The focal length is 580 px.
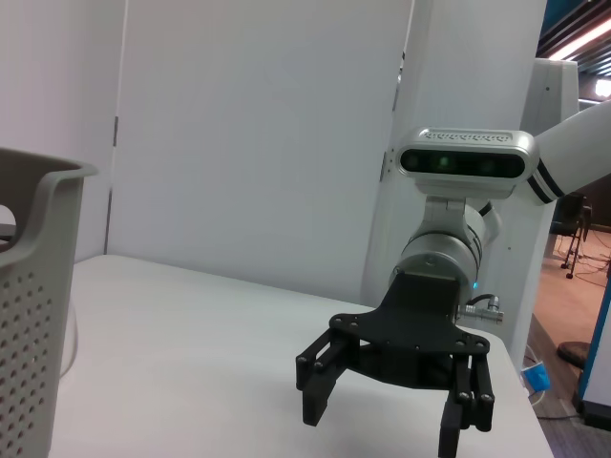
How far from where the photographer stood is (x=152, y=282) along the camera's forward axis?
0.784 metres

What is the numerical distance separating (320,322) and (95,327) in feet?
0.882

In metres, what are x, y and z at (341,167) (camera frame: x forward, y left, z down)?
(0.841, -0.060, -0.096)

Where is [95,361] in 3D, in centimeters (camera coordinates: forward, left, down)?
(53.5, 18.6, 11.7)

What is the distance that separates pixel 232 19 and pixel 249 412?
1.845ft

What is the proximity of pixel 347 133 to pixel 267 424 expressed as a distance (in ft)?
1.564

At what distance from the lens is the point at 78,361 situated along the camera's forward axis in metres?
0.530

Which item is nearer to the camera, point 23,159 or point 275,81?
point 23,159

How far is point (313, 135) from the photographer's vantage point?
83.7cm

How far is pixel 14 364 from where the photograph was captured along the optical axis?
30.2 cm

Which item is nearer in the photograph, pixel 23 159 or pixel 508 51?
pixel 23 159

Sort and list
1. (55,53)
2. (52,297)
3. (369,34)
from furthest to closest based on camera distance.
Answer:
(369,34), (55,53), (52,297)

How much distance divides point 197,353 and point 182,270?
301 mm

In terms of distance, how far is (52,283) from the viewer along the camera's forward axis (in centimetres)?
32.5

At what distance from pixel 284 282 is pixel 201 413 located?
416 mm

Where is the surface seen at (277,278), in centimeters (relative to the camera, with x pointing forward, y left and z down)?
(87.7, 3.4, 6.8)

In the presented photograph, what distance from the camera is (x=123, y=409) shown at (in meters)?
0.460

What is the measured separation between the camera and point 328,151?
33.02 inches

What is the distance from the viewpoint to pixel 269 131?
841mm

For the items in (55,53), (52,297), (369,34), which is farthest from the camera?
(369,34)

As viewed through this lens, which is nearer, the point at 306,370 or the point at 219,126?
the point at 306,370

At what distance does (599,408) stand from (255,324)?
205.8 cm

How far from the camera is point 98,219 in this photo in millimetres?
862
